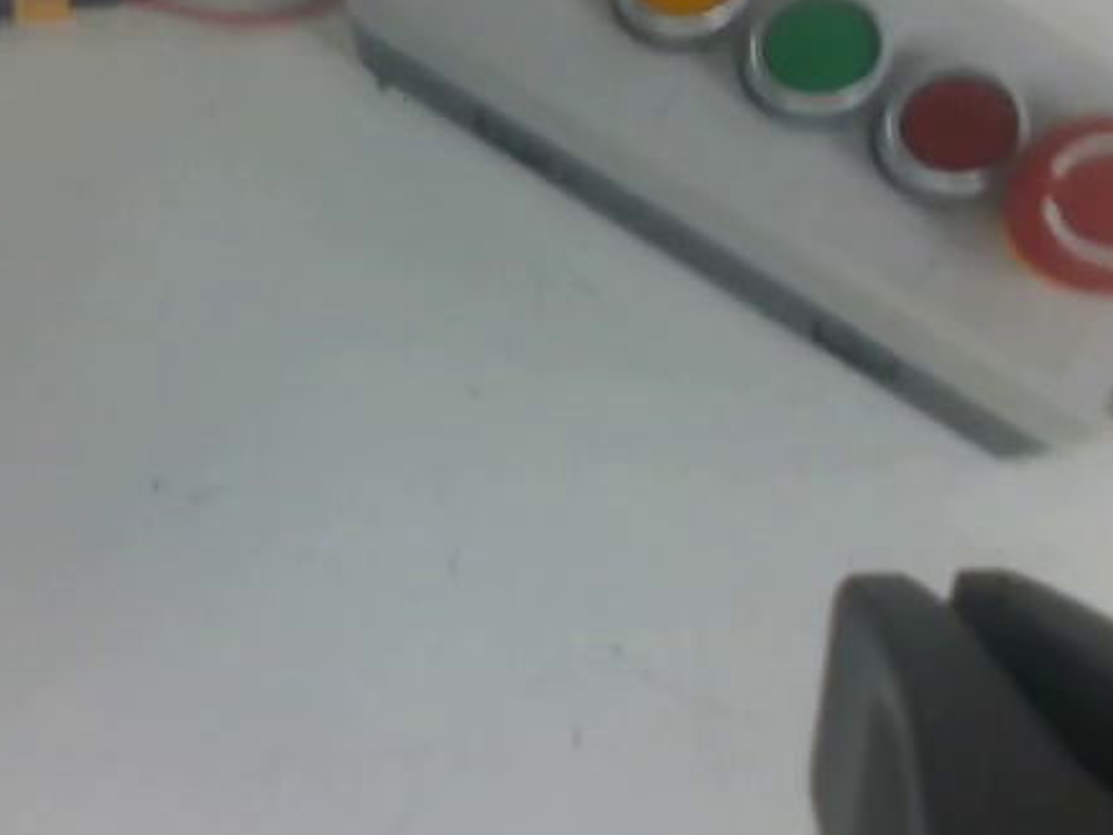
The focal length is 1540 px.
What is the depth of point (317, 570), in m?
0.401
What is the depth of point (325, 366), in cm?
40.9
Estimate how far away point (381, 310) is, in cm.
41.0
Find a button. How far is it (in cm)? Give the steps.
Position in the image: (1091, 210)
Endpoints: (1092, 118), (1092, 292)
Apparent size = 292 - 118 = 174 px
True size ≈ 3.6 cm
Depth = focal length * true size / apparent size = 1540 * 3.6 / 174 = 31.9 cm
